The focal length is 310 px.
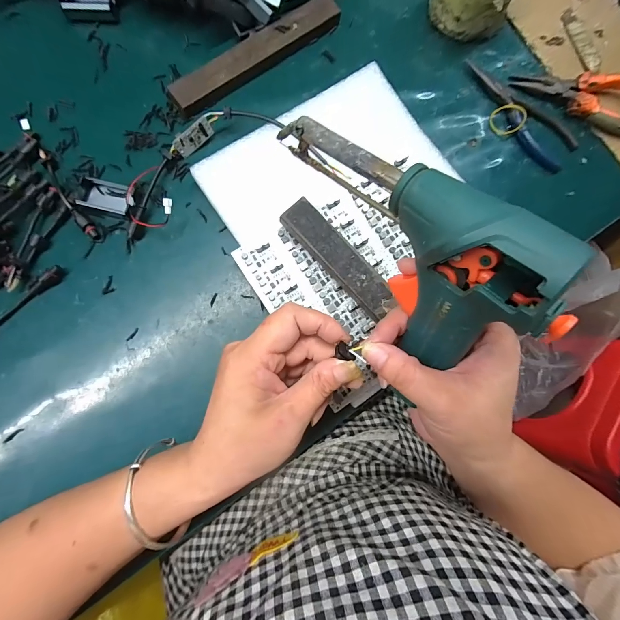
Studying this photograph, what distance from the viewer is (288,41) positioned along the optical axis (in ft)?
1.107

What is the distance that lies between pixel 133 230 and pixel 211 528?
30.0 cm

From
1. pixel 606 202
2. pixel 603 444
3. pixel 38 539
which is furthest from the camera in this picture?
pixel 603 444

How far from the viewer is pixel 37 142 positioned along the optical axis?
0.990 ft

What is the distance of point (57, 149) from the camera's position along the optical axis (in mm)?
306

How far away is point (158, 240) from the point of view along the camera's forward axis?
0.307 meters

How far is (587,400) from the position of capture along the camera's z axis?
679 millimetres

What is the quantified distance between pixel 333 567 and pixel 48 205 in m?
0.379

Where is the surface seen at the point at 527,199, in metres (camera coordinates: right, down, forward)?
(0.236, -0.121, 0.352)

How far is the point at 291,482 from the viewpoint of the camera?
295 millimetres

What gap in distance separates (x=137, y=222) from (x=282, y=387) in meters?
0.222

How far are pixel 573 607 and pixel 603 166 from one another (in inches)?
16.50

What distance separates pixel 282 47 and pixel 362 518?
0.447 m

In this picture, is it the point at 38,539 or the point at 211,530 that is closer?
the point at 38,539

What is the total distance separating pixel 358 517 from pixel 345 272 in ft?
0.606

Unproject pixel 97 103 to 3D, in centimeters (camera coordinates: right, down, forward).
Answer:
(-22.4, -21.6, 31.7)

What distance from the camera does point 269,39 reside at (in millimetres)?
333

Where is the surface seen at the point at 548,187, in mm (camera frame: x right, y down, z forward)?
(262, -136, 356)

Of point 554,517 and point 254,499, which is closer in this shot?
point 554,517

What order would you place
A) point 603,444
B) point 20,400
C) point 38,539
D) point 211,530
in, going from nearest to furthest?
1. point 38,539
2. point 20,400
3. point 211,530
4. point 603,444

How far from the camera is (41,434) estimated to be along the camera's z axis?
267mm

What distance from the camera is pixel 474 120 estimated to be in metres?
0.360
